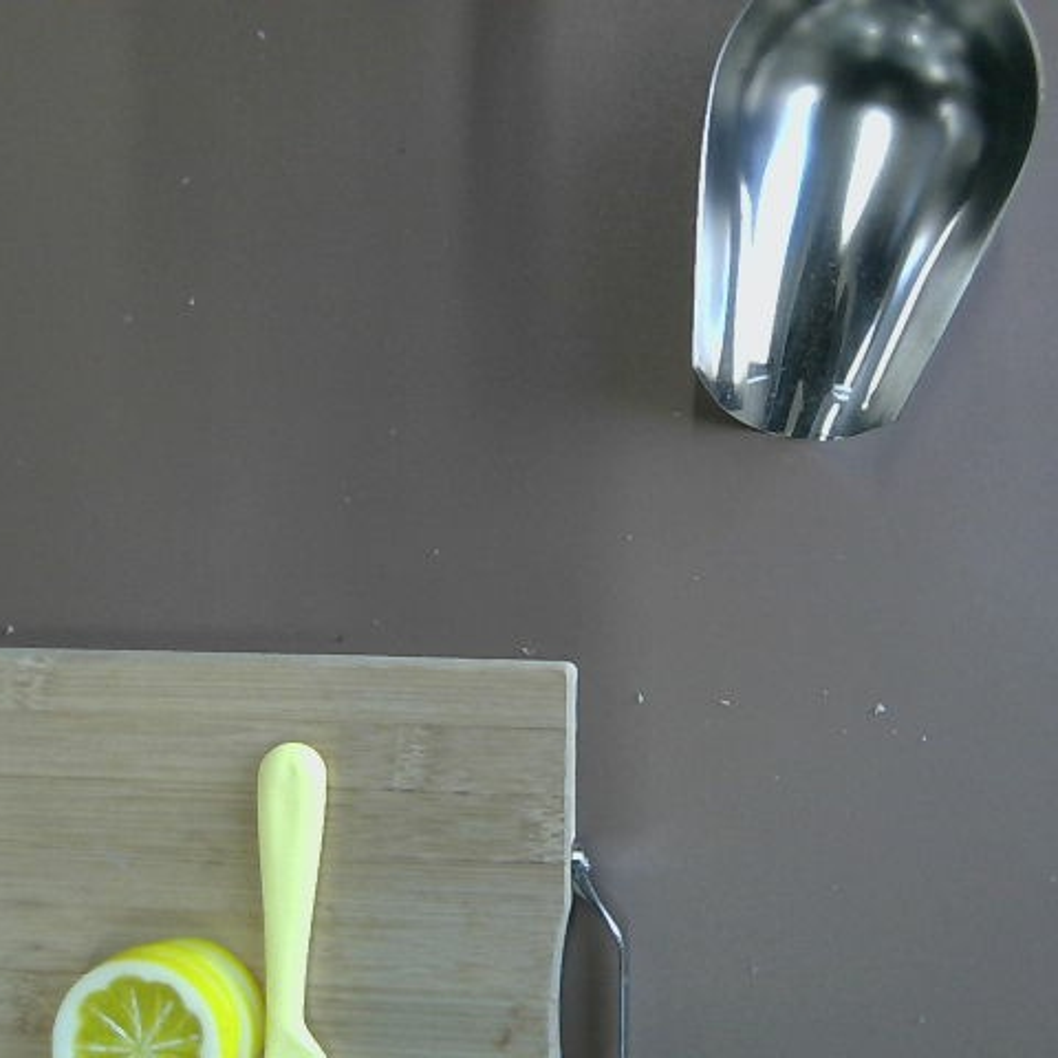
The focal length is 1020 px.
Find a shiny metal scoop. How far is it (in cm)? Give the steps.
Position in the image: (867, 133)
Edges: (699, 205), (994, 225)
Span in pixels = √((994 − 699)² + (225 − 205)²) = 296 px
True span ≈ 8.9 cm
Distance from the camera = focal length × true span / span in pixels = 1020 × 8.9 / 296 = 30.7 cm
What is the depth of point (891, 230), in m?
0.31
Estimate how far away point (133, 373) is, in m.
0.36
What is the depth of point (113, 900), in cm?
34.4
